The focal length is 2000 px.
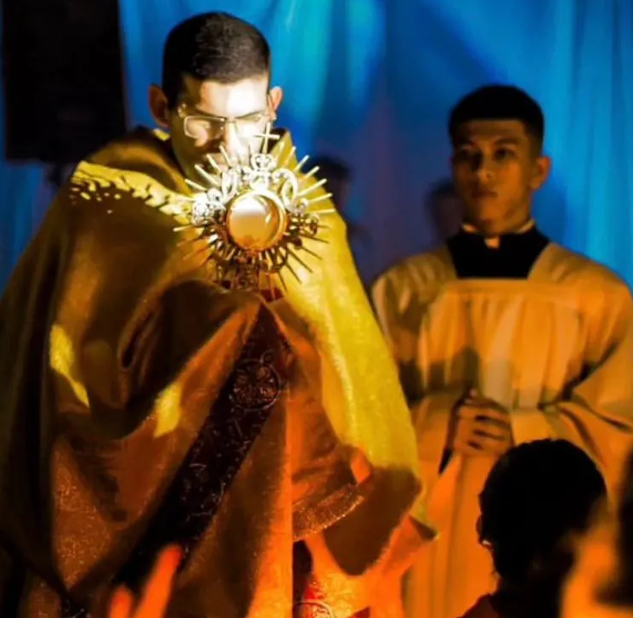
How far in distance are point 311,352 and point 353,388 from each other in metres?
0.12

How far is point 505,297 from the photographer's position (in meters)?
4.94

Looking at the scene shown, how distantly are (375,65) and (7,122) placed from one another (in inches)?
41.9

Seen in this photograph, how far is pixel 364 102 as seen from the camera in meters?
5.62

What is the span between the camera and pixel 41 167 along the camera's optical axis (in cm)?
537

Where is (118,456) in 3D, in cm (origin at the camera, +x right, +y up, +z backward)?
(-42, -31, -418)

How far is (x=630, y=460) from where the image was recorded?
2.35m

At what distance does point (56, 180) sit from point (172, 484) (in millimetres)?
1393

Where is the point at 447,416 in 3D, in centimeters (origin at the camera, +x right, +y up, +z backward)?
(31, -26, -476)

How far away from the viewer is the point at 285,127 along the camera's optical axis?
18.2 ft

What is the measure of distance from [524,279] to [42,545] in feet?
4.77

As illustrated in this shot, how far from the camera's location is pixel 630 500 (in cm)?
220

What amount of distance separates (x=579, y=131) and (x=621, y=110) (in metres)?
0.13

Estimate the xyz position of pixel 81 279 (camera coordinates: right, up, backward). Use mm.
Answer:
(-510, 65, -4341)

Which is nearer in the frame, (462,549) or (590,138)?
(462,549)

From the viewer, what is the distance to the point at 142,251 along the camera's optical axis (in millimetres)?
4387

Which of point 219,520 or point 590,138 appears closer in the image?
point 219,520

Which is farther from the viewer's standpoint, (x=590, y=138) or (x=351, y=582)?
(x=590, y=138)

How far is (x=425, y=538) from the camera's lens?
448cm

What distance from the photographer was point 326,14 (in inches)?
221

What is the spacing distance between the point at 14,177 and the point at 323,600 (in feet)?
5.44
